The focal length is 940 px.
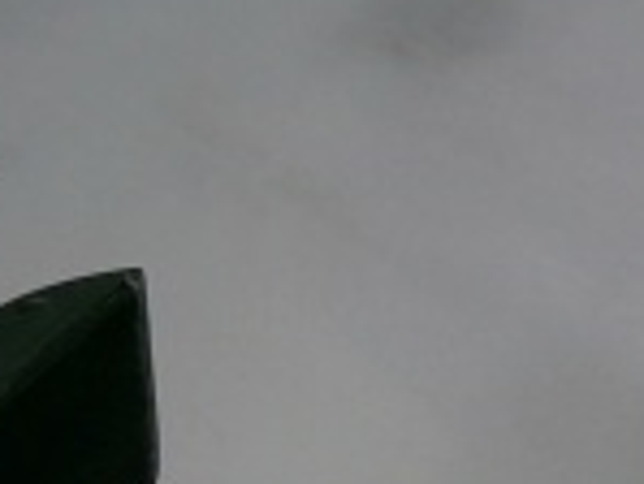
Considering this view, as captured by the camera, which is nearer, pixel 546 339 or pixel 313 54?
pixel 546 339

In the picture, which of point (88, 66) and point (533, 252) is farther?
point (88, 66)

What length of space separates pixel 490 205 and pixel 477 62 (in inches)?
2.39

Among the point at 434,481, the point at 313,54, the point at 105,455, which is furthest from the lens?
the point at 313,54

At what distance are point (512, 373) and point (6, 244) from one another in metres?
0.199

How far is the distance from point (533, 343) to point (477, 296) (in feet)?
0.078

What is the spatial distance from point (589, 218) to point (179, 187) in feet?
0.484

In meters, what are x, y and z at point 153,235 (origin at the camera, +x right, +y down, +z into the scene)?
(-0.055, -0.002, 0.334)

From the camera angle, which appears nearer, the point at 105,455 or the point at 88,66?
the point at 105,455

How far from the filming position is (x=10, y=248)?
0.359 metres

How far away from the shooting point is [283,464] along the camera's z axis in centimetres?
26.7

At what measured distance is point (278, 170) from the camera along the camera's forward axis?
32.7 cm

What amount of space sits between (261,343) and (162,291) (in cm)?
4.6

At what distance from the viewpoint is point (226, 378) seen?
0.291 metres

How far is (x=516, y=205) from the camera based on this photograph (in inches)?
11.00

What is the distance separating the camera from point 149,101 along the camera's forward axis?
0.374 m

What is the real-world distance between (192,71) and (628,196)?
182 mm

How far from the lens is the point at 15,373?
0.077 metres

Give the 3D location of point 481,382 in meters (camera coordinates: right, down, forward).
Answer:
(0.044, 0.038, 0.254)

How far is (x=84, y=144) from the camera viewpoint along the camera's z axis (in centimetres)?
37.5

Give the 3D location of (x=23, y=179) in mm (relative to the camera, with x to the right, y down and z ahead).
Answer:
(-108, -24, 377)

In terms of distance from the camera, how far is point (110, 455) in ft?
0.285

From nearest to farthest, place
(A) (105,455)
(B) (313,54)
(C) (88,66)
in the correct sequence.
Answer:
1. (A) (105,455)
2. (B) (313,54)
3. (C) (88,66)
